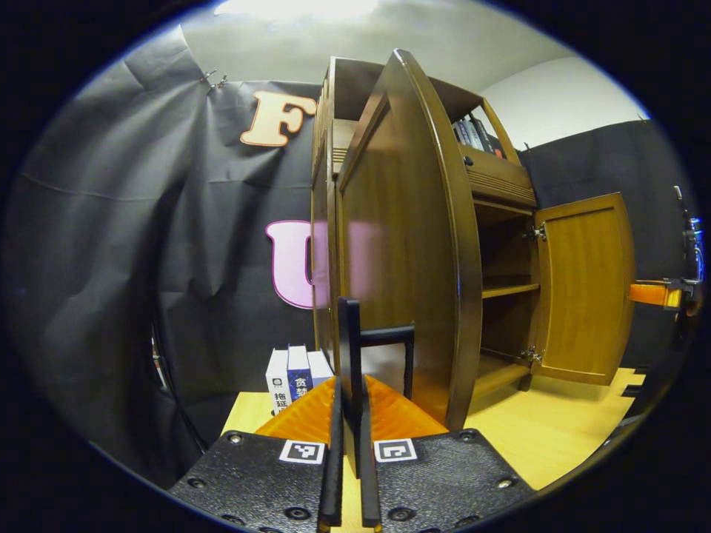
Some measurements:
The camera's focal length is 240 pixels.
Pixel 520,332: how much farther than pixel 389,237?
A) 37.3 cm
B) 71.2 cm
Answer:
A
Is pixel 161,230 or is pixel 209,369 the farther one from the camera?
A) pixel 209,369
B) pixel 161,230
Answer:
A
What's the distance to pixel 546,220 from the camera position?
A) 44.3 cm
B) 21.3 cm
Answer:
A
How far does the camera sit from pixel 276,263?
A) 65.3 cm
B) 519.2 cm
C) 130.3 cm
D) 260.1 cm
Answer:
A
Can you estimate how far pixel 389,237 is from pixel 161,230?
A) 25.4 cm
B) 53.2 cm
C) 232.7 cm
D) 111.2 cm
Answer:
B
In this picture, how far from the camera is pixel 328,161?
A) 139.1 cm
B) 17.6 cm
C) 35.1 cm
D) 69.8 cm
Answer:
C
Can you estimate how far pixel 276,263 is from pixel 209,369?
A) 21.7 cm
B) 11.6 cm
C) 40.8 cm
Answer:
C
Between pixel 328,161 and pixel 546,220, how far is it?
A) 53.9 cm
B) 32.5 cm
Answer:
A
